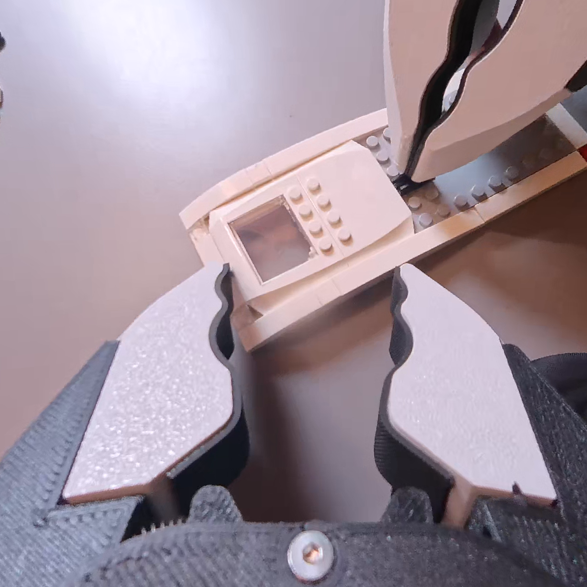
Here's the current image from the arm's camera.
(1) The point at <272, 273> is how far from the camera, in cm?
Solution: 15.0 cm
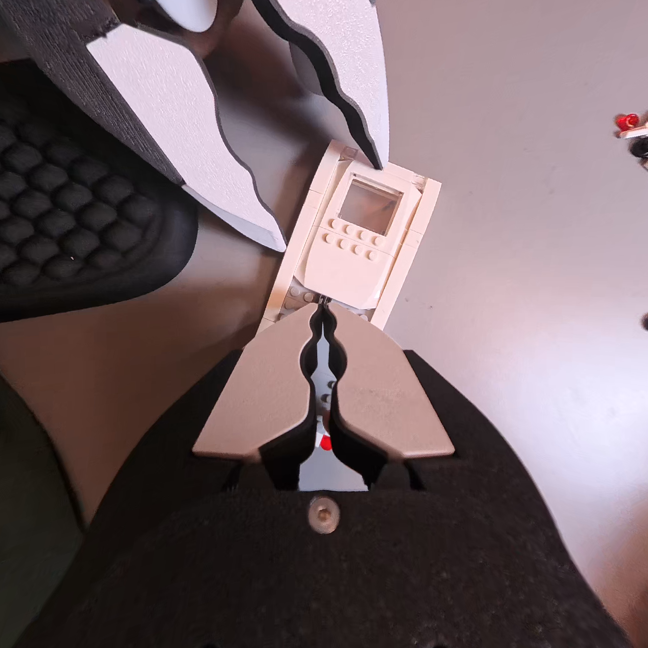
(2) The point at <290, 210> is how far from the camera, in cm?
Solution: 15.6 cm
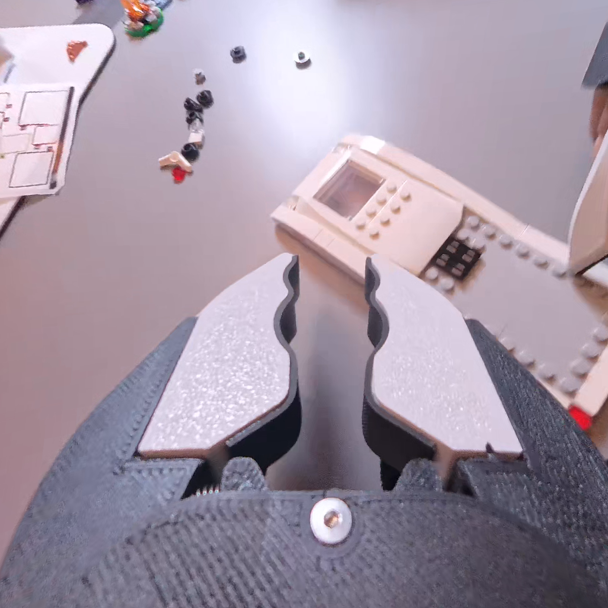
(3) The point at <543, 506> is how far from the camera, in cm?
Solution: 5.4 cm
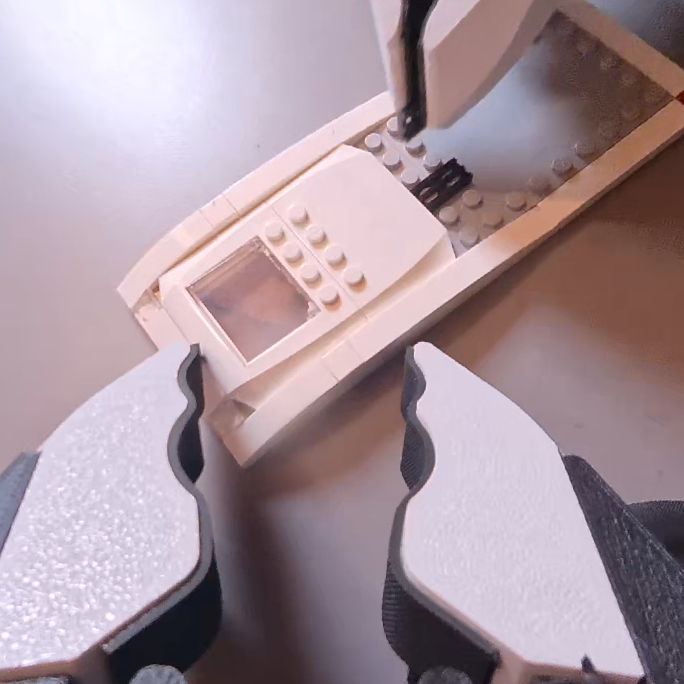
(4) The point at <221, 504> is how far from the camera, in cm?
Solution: 14.0 cm
